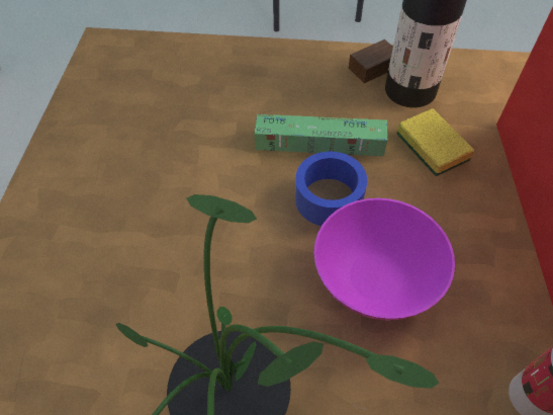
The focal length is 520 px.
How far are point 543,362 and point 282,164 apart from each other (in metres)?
0.453

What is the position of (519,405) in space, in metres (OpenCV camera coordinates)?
(0.278, 0.227, 0.581)

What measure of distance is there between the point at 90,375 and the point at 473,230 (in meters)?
0.551

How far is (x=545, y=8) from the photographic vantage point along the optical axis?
8.106 ft

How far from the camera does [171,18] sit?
2.482 metres

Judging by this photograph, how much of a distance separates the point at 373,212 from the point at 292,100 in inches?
11.35

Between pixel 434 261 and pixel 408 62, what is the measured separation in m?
0.327

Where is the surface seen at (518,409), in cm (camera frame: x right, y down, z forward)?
(28.0, 23.4, 58.6)

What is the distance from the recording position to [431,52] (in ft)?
2.591

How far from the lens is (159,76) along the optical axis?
937 millimetres

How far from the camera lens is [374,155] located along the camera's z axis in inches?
32.19

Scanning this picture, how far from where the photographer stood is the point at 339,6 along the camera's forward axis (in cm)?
251.1

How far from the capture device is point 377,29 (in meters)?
2.404

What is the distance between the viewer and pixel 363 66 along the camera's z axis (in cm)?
89.6

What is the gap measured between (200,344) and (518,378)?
36.6 cm

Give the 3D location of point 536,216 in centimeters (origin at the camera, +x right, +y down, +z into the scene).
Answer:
(35.8, 1.2, 71.4)

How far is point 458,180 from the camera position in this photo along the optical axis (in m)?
0.788
